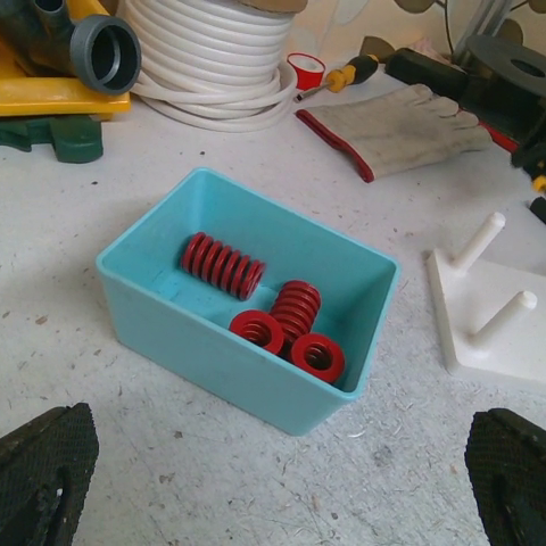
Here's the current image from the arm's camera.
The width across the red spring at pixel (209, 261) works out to 27 mm.
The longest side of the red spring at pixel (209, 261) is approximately 52 mm.
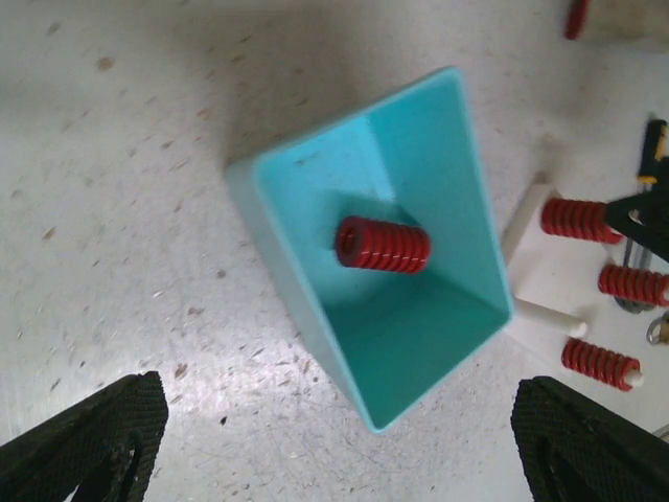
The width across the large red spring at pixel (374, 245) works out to 26 mm.
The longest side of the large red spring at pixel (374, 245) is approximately 56 mm.
